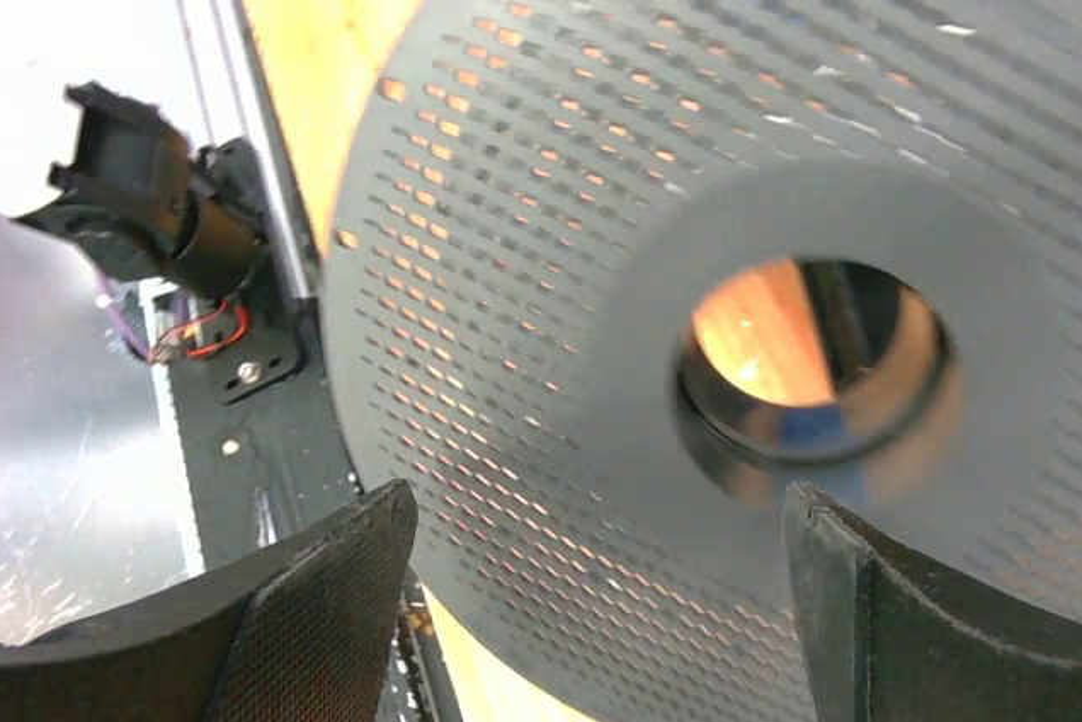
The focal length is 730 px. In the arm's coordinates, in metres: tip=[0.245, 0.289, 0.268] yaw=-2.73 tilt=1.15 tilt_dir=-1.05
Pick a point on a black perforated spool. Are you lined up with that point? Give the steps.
Black perforated spool: at (1079, 160)
Where the gripper would land if lowered straight down: (606, 503)
Gap right in the image ≈ 0.084 m
Gap up in the image ≈ 0.046 m
Image right, in the arm's axes = (cos(yaw), sin(yaw)) = (cos(-2.73), sin(-2.73)) = (-0.916, -0.400)
Image up, in the arm's axes = (-sin(yaw), cos(yaw)) = (0.400, -0.916)
Move = gap right · image right + gap up · image up = 0.084 · (-0.916, -0.400) + 0.046 · (0.400, -0.916) = (-0.059, -0.076) m
New position = tip + move = (0.245, 0.289) + (-0.059, -0.076) = (0.186, 0.213) m
Distance to move = √((-0.059)² + (-0.076)²) = 0.096 m
Lined up (within 0.02 m)? 0.096 ≥ 0.02, so no
